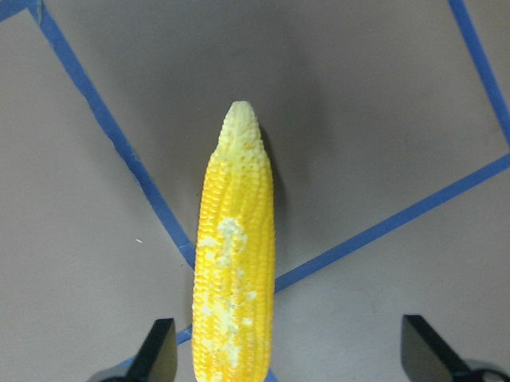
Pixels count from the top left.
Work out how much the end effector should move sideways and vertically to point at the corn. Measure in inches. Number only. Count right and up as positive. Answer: -1.0, 0.4
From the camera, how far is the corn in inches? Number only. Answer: 8.4
